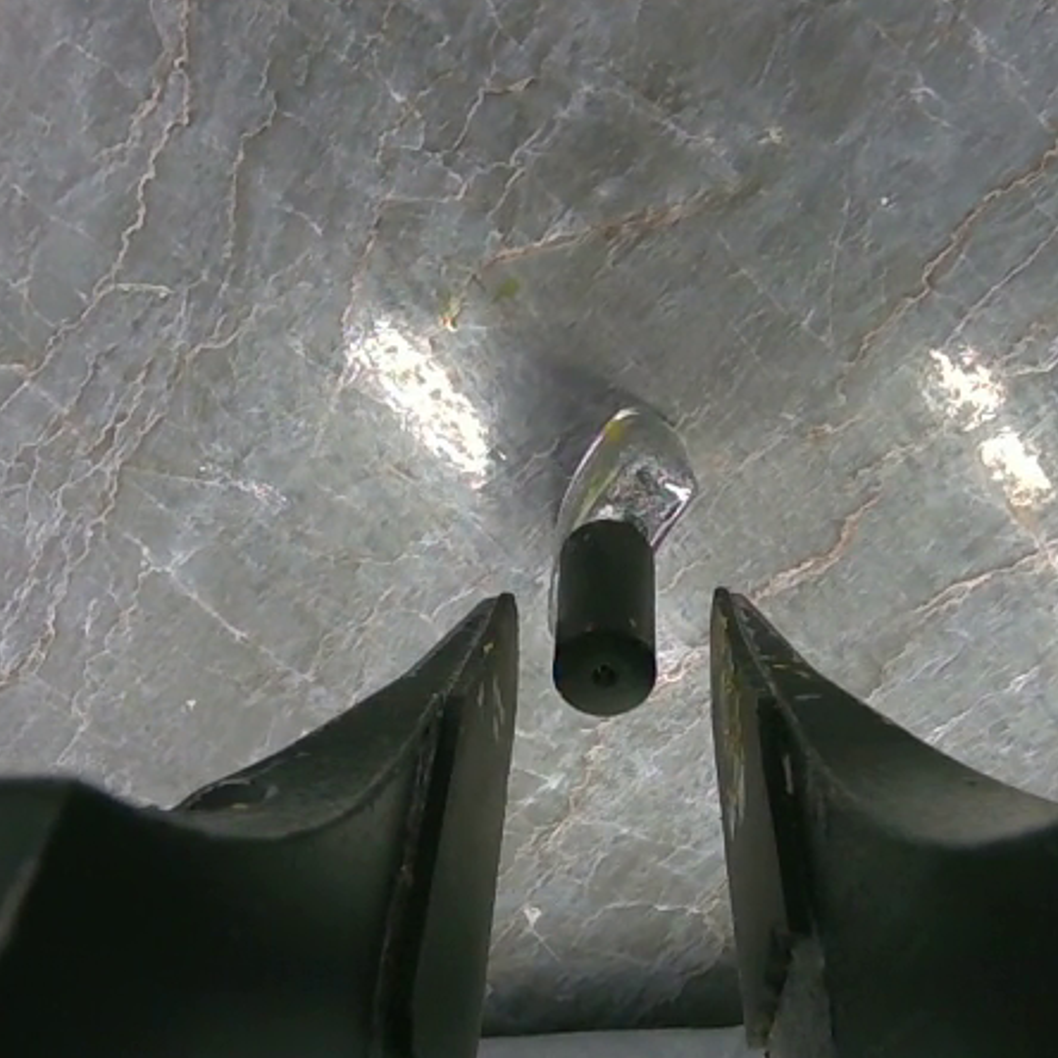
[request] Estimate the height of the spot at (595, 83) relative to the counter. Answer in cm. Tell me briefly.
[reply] Its height is 0.0 centimeters.
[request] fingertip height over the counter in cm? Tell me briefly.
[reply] The tips are 4.5 centimeters up.
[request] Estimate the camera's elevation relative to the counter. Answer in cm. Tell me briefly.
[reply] It's 17.7 centimeters up.
